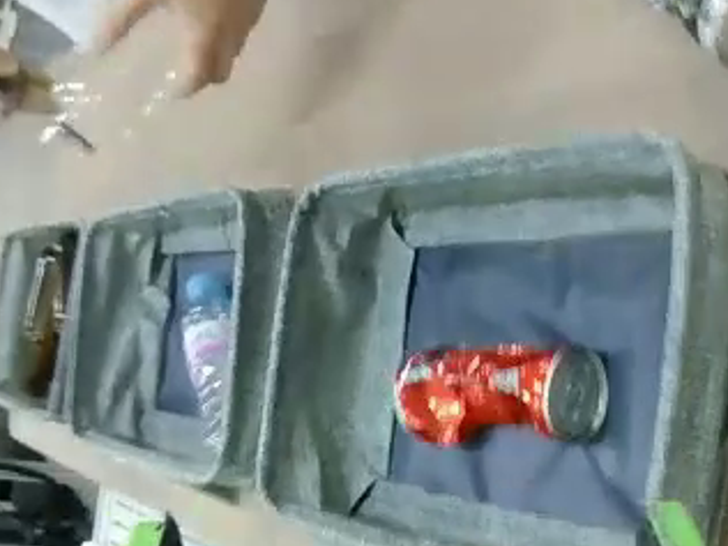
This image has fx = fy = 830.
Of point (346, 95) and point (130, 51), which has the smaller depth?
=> point (346, 95)
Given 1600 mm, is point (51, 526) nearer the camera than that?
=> No
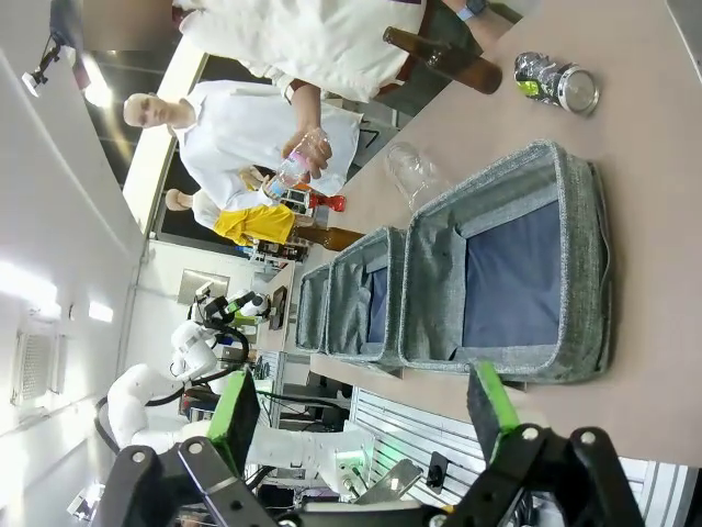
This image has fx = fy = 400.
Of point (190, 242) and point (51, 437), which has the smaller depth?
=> point (51, 437)
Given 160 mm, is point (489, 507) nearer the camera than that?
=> Yes
